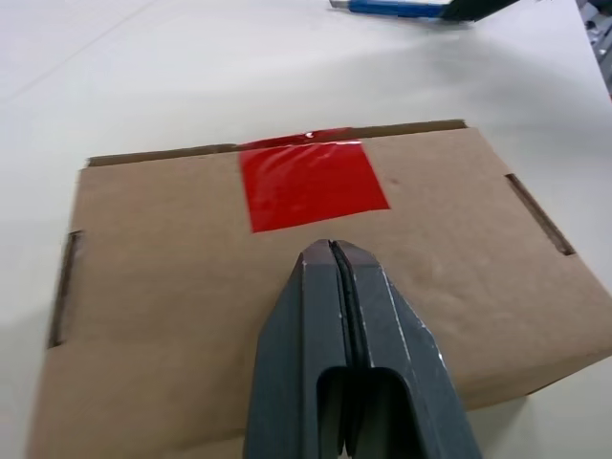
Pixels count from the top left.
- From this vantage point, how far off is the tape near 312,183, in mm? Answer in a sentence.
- The distance between the lens and the tape near 312,183 is 119mm.
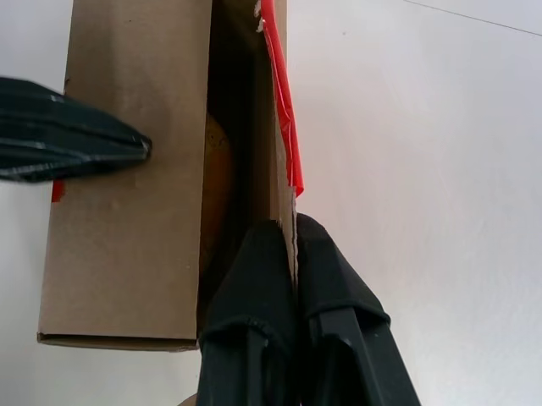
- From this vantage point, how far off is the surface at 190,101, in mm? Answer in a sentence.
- The distance between the lens and the surface at 190,101 is 113mm.
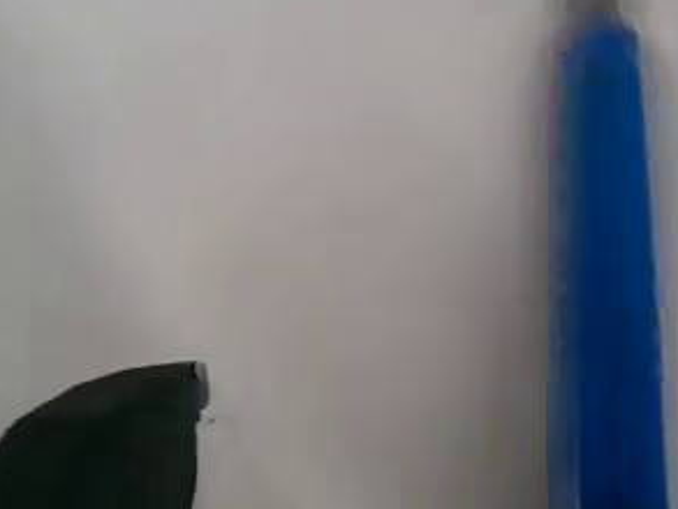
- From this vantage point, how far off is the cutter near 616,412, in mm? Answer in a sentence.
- The distance between the lens and the cutter near 616,412 is 125mm.
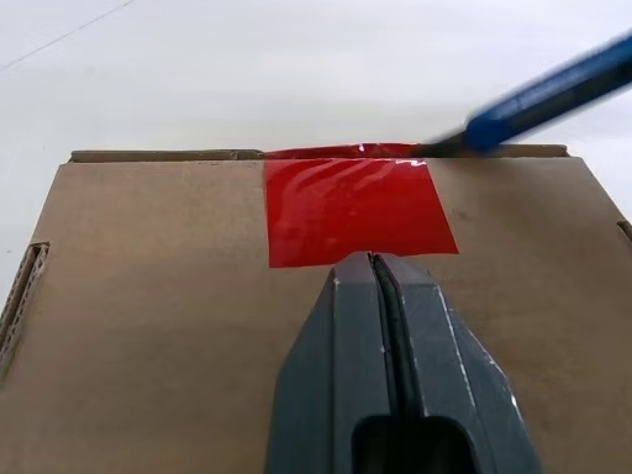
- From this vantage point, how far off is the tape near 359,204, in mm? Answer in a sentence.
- The distance between the lens and the tape near 359,204 is 126mm.
